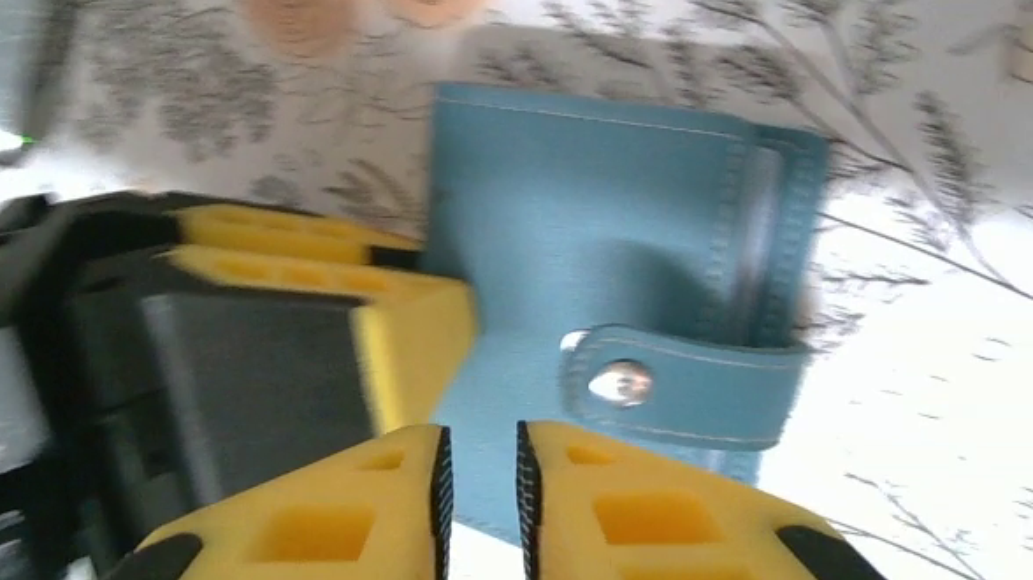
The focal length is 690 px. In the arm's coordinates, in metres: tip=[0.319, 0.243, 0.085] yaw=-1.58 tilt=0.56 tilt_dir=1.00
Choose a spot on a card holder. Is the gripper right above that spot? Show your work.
Card holder: at (629, 238)
Going straight down, the gripper lands at: (599, 335)
Gap right in the image: about 0.005 m
Gap up in the image: about 0.020 m
Image right, in the arm's axes = (cos(yaw), sin(yaw)) = (cos(-1.58), sin(-1.58)) = (-0.009, -1.000)
Image up, in the arm's axes = (-sin(yaw), cos(yaw)) = (1.000, -0.009)
Move = gap right * image right + gap up * image up = 0.005 * (-0.009, -1.000) + 0.020 * (1.000, -0.009) = (0.020, -0.005) m
New position = tip + move = (0.319, 0.243) + (0.020, -0.005) = (0.339, 0.238) m
Length of the move = sqrt(0.020^2 + (-0.005)^2) = 0.021 m
Lined up (within 0.02 m)? 0.021 >= 0.02, so no
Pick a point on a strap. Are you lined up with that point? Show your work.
Strap: at (633, 382)
Going straight down, the gripper lands at: (599, 335)
Gap right in the image: about 0.007 m
Gap up in the image: about -0.009 m
Image right, in the arm's axes = (cos(yaw), sin(yaw)) = (cos(-1.58), sin(-1.58)) = (-0.009, -1.000)
Image up, in the arm's axes = (-sin(yaw), cos(yaw)) = (1.000, -0.009)
Move = gap right * image right + gap up * image up = 0.007 * (-0.009, -1.000) + (-0.009) * (1.000, -0.009) = (-0.009, -0.007) m
New position = tip + move = (0.319, 0.243) + (-0.009, -0.007) = (0.310, 0.236) m
Length of the move = sqrt((-0.009)^2 + (-0.007)^2) = 0.011 m
Lined up (within 0.02 m)? 0.011 < 0.02, so yes
